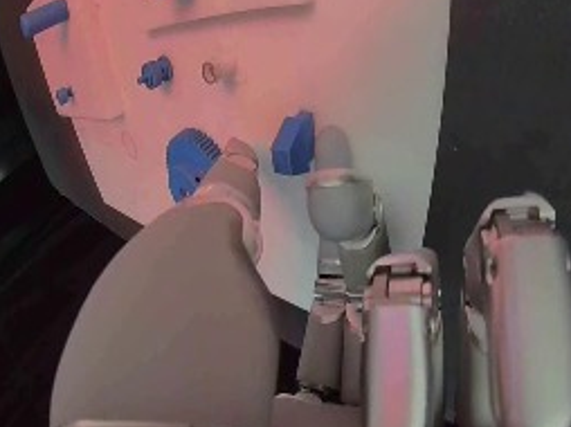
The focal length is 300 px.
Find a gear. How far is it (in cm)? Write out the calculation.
Location: (192, 160)
Opposite edges: (169, 184), (206, 133)
Apparent size = √((206 − 169)² + (184 − 133)²) = 63 px
Physical size ≈ 4.1 cm
Distance = focal length × physical size ÷ apparent size = 300 × 4.1 ÷ 63 = 19.5 cm
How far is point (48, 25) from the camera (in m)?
0.17
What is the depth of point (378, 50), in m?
0.11
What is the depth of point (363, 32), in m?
0.11
